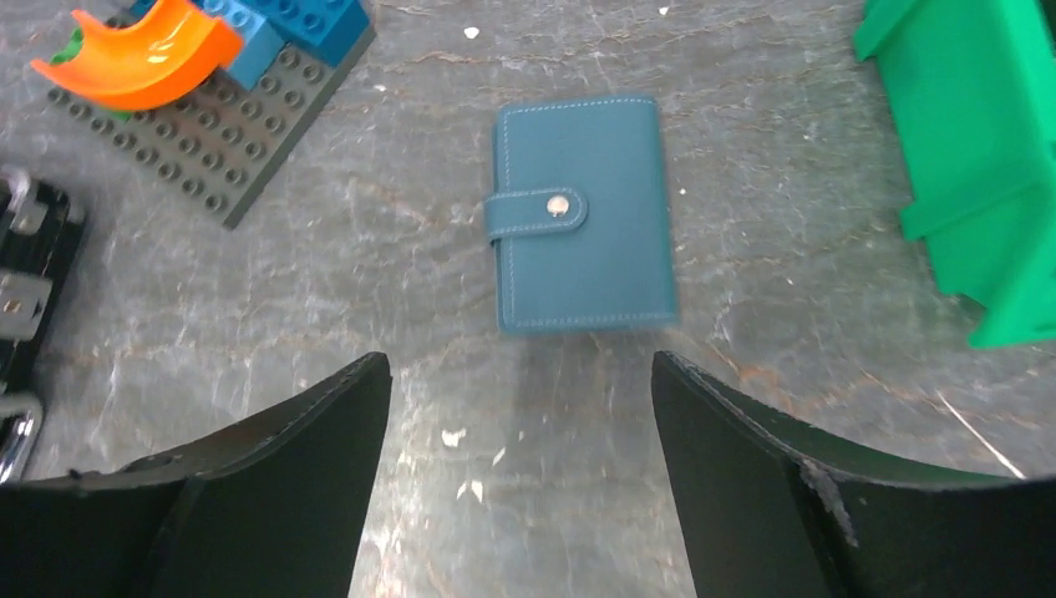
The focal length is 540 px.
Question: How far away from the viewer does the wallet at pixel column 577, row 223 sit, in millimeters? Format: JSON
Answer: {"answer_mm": 229}

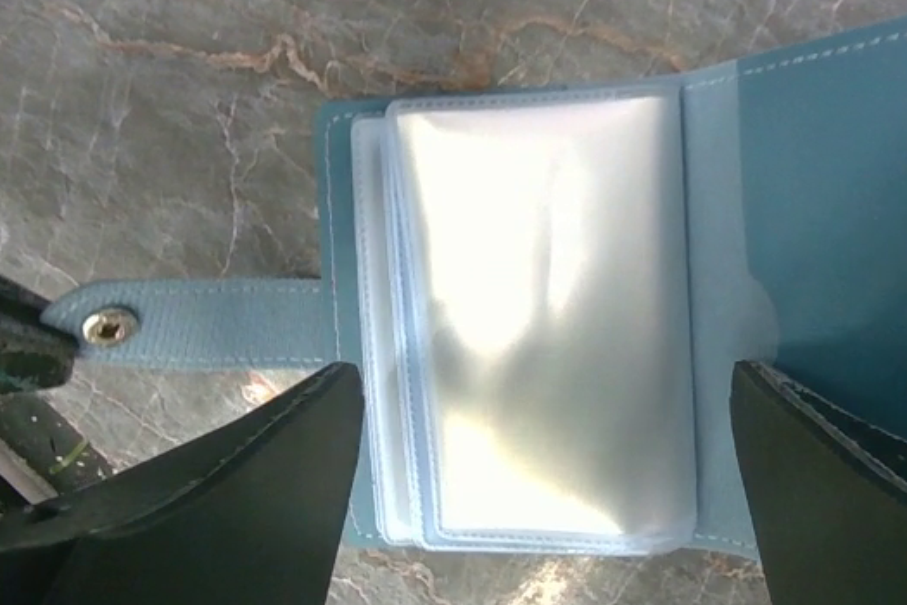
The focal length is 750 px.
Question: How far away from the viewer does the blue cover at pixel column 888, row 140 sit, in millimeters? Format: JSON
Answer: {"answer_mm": 121}

